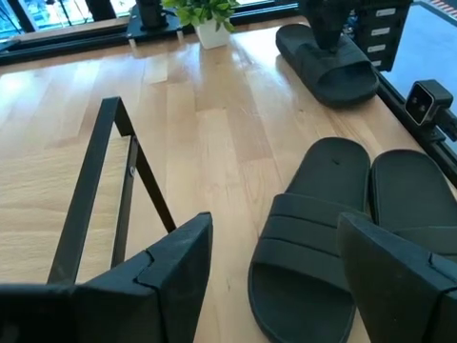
| the black slide near 338,76 in-plane gripper correction | right by 14.0 cm; up by 3.4 cm |
| the black slide near 338,76 distance along gripper axis | 40.5 cm |
